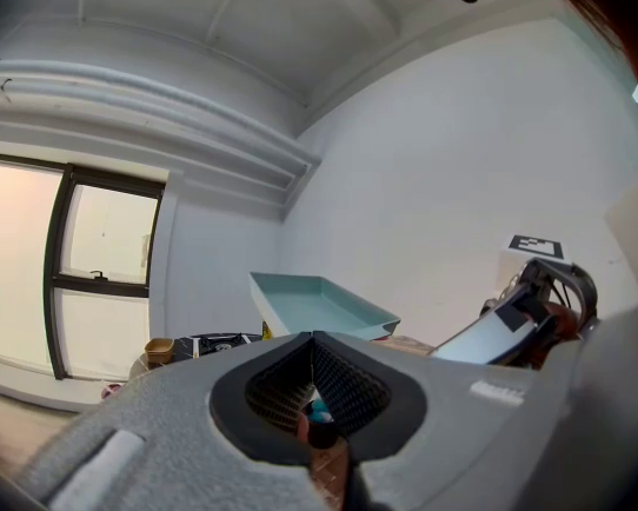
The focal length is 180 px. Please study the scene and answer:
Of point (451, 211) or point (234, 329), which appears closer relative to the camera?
point (451, 211)

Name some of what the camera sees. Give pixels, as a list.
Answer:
- pan (318, 303)

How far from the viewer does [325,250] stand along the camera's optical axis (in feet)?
4.057

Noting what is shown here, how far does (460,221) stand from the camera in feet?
2.132

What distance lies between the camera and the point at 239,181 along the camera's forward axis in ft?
4.679

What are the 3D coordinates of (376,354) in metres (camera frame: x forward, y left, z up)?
(0.079, -0.028, -0.049)

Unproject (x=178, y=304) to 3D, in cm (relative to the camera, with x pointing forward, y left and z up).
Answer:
(106.2, 100.5, -36.3)

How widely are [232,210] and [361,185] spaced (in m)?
1.056

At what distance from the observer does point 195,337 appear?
35.60 inches

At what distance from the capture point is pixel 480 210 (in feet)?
1.922

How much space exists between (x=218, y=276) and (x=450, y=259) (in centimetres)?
149.2

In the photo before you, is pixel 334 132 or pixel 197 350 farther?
pixel 334 132

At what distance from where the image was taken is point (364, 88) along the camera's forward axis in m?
1.090

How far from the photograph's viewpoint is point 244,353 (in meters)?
0.078

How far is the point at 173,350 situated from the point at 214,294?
2.020 feet

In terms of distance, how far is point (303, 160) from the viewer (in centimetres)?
133.3

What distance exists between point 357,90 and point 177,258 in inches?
79.60

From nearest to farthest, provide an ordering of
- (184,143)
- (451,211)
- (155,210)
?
1. (451,211)
2. (184,143)
3. (155,210)
